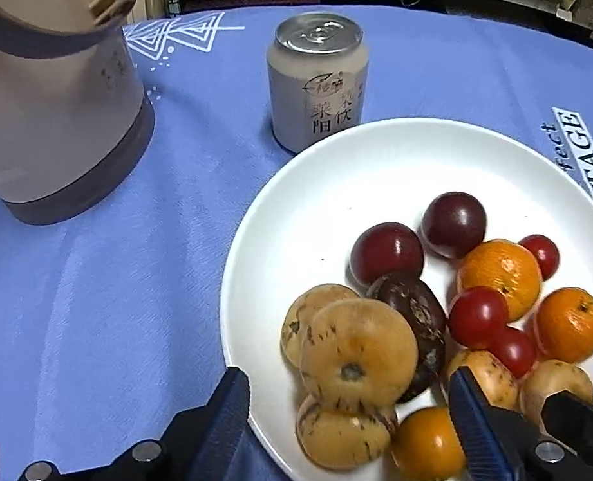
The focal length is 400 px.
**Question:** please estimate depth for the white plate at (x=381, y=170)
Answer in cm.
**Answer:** 25cm

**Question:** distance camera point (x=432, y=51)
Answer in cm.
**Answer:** 35cm

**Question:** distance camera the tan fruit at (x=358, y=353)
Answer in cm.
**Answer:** 13cm

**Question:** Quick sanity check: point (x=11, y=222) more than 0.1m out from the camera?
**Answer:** yep

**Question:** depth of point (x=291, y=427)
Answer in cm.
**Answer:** 17cm

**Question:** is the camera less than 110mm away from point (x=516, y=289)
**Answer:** nope

